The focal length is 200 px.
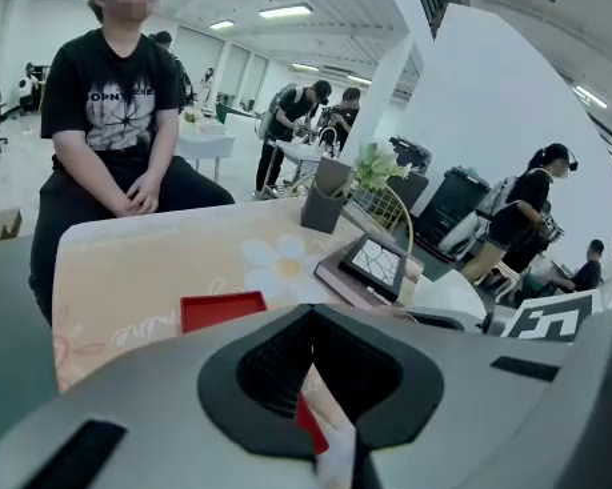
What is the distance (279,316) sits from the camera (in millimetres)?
99

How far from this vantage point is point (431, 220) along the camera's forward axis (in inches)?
84.76

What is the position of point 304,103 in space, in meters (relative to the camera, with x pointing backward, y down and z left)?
(-1.703, -1.413, 0.018)

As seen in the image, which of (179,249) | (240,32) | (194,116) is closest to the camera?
(179,249)

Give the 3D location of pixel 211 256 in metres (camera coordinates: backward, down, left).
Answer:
(-0.304, 0.022, 0.149)

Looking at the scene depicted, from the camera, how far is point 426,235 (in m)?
2.22

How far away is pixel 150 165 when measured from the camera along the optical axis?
51.6cm

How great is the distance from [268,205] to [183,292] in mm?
297

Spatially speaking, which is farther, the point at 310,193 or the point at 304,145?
the point at 304,145

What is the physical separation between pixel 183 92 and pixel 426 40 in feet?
10.98

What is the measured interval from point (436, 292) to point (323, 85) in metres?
2.07

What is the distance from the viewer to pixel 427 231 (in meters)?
2.21

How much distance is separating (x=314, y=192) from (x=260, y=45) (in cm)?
588.3

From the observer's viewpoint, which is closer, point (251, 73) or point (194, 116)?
point (194, 116)

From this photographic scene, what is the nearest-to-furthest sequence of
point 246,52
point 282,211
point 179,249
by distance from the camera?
point 179,249 → point 282,211 → point 246,52

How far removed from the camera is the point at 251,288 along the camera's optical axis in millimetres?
290

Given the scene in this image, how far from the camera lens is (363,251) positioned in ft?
1.28

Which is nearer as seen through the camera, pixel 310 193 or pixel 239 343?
pixel 239 343

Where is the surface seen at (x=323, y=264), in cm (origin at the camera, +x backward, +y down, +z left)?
(-34.0, 3.4, -2.9)

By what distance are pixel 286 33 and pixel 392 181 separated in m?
4.30

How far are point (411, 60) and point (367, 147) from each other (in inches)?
131.84

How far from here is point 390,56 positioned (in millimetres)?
1710

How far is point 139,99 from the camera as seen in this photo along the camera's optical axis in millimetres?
406
